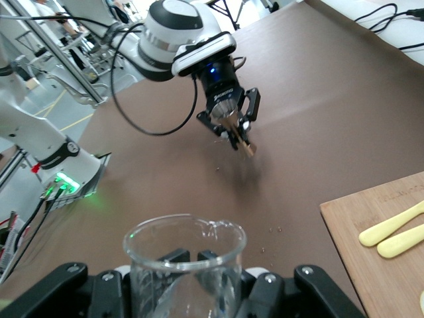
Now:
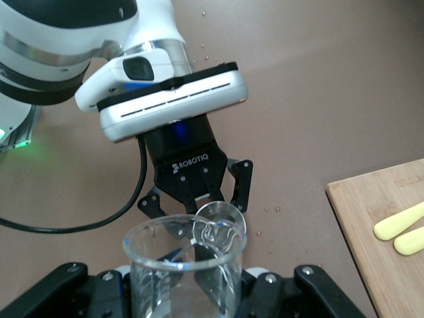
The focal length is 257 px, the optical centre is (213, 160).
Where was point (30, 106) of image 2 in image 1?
[99, 164]
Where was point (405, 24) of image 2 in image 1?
[386, 79]
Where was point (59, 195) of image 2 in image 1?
[111, 229]
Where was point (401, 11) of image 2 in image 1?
[382, 71]
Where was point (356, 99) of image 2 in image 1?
[347, 138]
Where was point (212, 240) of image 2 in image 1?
moved
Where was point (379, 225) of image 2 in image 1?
[363, 233]
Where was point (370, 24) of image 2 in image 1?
[358, 83]
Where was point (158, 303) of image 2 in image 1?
on the gripper
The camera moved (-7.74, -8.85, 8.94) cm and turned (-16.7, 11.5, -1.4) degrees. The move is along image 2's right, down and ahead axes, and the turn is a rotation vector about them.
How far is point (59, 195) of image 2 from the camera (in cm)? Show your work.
In image 1: (111, 229)
Lens distortion: small
With the camera's turn undone = (111, 229) rotated by (16.7, -11.5, 1.4) degrees = (49, 152)
Parallax in y = 152 − 195 = -43 px
Pixels from centre = 152 − 160 = -8 px
Depth = (focal length × move down − pixels from centre × move ahead) / parallax = (257 × (-8.85) − (-8) × 8.94) / (-43) = (-2274.45 − (-71.52)) / (-43) = -2202.93 / (-43) = 51.2 cm
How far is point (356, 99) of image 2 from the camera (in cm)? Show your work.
In image 1: (347, 138)
Lens distortion: small
With the camera's turn undone = (347, 138) rotated by (16.7, -11.5, 1.4) degrees = (294, 66)
Parallax in x = 294 − 356 = -62 px
Pixels from centre = 294 − 213 = 81 px
Depth = (focal length × move right − pixels from centre × move ahead) / parallax = (257 × (-7.74) − 81 × 8.94) / (-62) = (-1989.18 − 724.14) / (-62) = -2713.32 / (-62) = 43.8 cm
